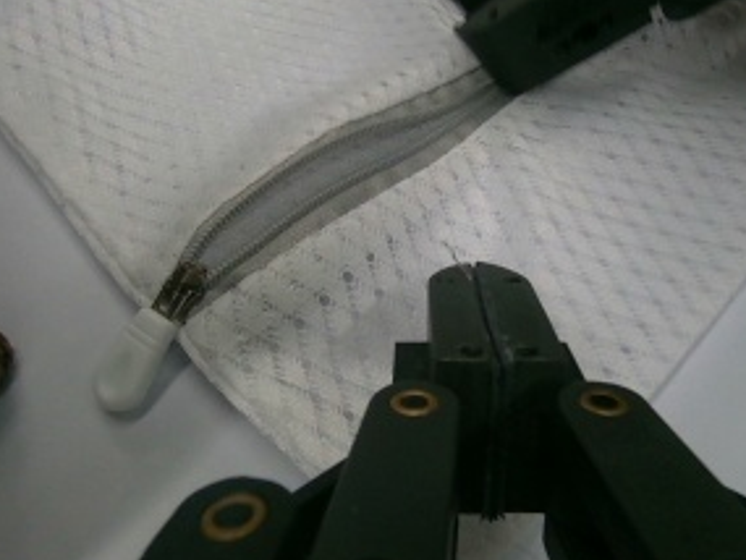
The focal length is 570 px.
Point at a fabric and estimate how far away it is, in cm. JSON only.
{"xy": [158, 77], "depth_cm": 14.9}
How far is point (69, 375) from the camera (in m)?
0.109
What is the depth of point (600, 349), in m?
0.116
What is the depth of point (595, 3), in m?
0.125
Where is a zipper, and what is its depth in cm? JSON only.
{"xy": [378, 150], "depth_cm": 13.6}
